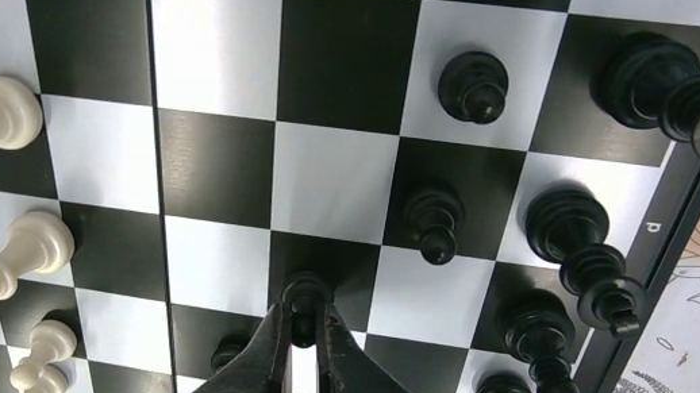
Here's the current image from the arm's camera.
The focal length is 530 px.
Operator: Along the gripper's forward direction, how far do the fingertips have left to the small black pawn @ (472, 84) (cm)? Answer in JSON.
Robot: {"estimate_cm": 1.6}
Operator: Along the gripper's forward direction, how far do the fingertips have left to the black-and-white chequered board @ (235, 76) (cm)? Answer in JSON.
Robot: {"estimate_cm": 3.7}
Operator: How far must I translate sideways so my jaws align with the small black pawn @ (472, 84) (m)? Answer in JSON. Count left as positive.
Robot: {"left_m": -0.036}
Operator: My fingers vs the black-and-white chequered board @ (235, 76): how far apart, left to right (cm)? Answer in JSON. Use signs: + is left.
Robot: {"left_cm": 1.6}
